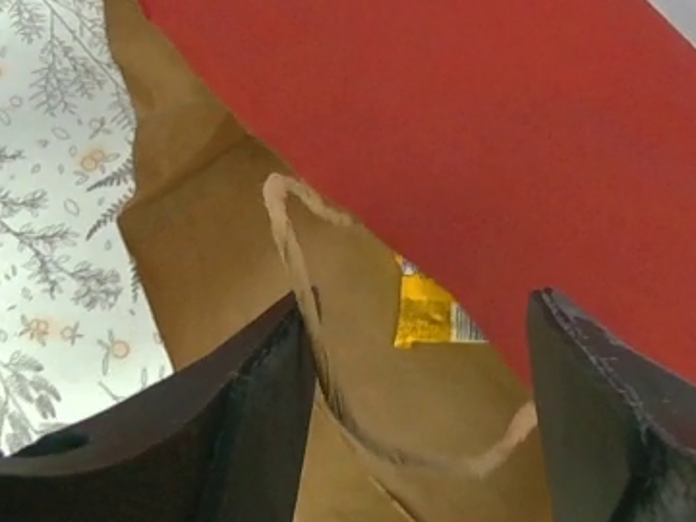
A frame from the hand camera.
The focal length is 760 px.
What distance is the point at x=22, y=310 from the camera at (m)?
0.406 metres

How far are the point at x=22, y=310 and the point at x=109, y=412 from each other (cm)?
34.3 centimetres

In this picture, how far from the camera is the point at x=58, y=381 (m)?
0.398 metres

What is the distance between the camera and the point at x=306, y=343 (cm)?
13.6 centimetres

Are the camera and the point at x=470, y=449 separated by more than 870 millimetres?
no

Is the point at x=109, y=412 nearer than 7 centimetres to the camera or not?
no

